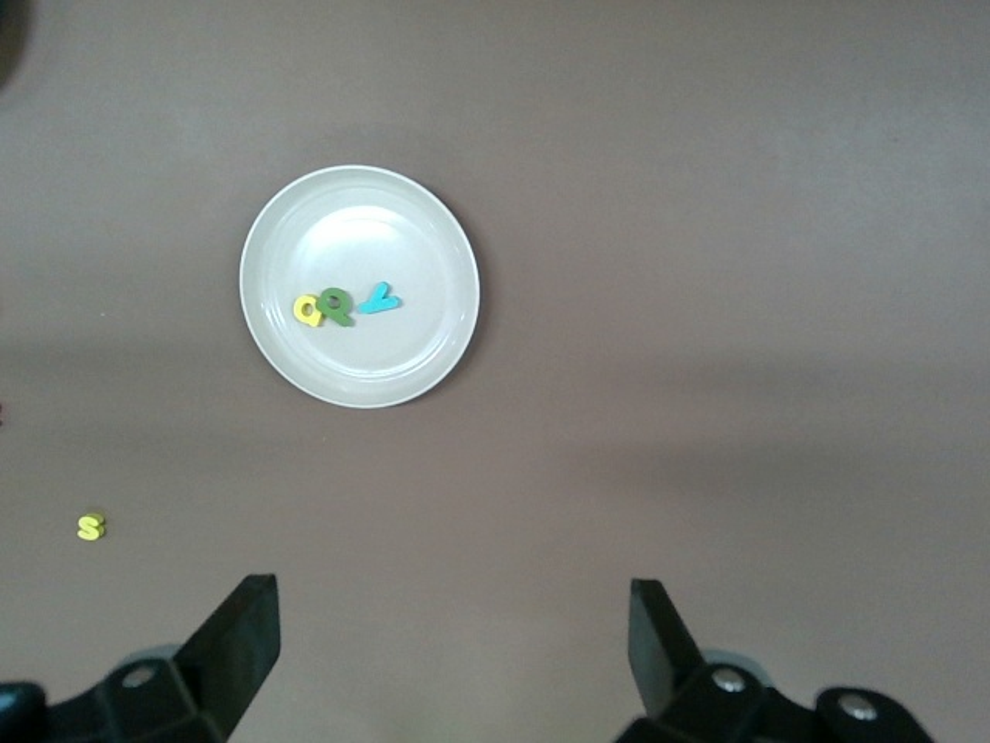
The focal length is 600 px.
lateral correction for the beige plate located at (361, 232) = Left
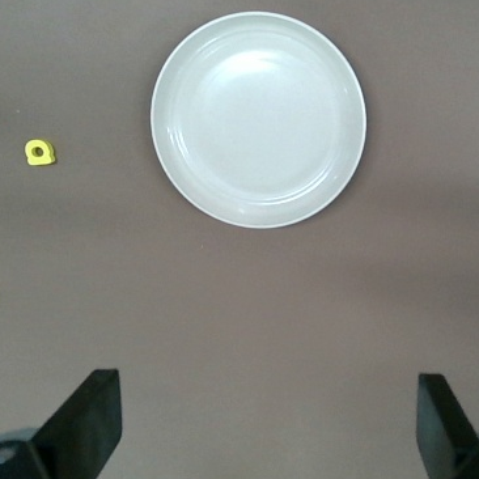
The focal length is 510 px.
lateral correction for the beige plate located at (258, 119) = Left
